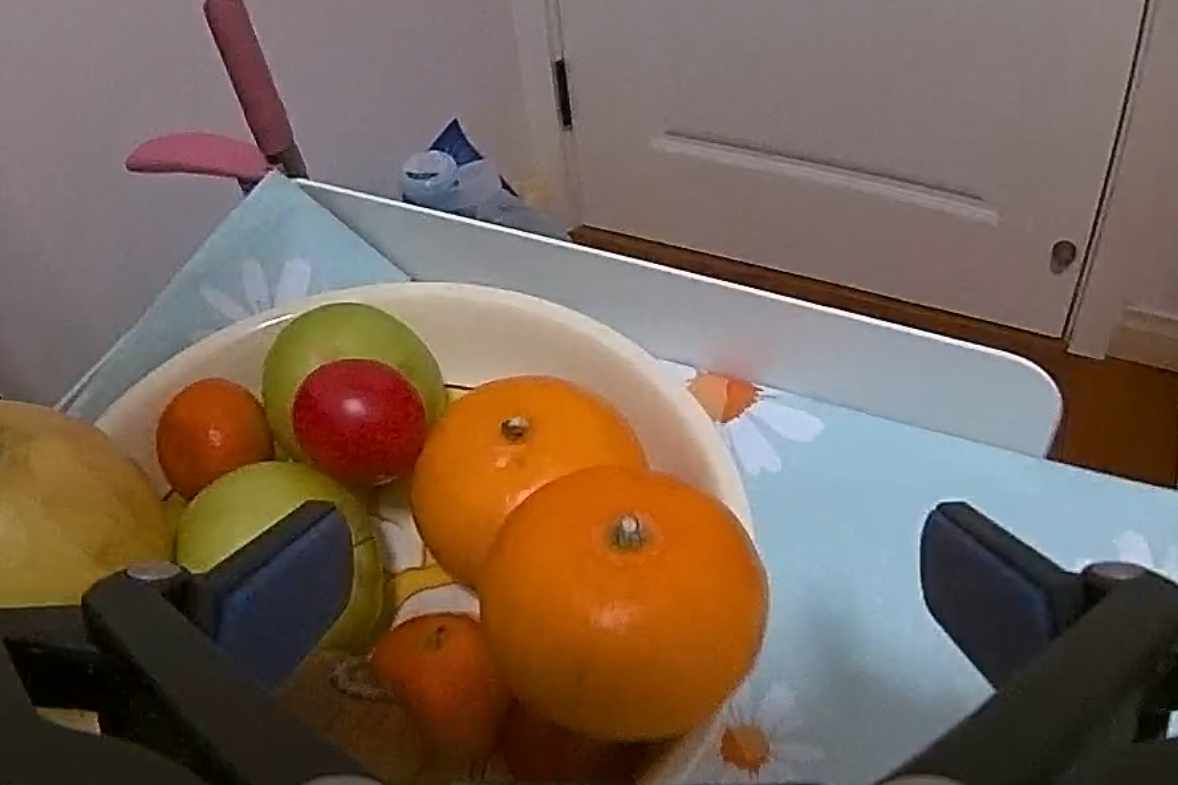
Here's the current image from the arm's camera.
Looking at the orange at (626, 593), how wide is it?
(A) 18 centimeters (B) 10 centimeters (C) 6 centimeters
C
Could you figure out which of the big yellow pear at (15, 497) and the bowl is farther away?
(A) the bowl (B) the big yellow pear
A
